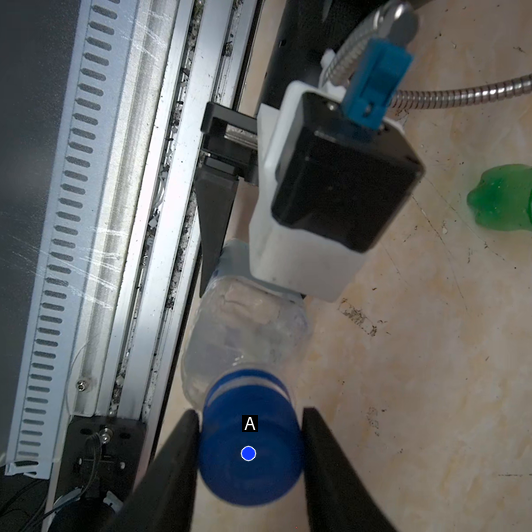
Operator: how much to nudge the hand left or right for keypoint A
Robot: 0.1 centimetres to the left.
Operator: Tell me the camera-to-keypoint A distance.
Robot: Estimated at 8.4 centimetres.
